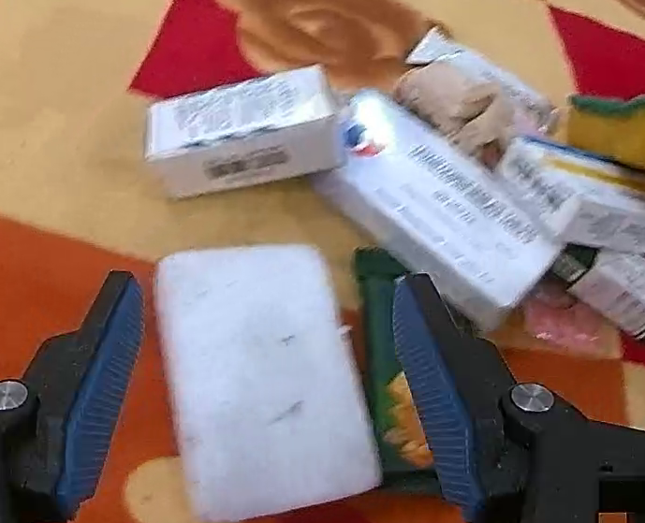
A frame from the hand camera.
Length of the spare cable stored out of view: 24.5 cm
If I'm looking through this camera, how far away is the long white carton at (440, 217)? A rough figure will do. roughly 21 cm
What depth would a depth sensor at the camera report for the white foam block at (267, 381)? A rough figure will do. roughly 17 cm
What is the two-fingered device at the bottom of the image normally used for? Grasping and holding objects
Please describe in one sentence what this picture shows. A two-fingered gripper is positioned around a white rectangular block on a colourful patterned surface, with several small boxes and packets lying nearby.
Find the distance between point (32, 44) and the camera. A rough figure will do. roughly 25 cm
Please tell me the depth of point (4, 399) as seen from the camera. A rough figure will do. roughly 8 cm
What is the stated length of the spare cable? 24.5 cm
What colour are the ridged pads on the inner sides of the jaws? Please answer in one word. Blue
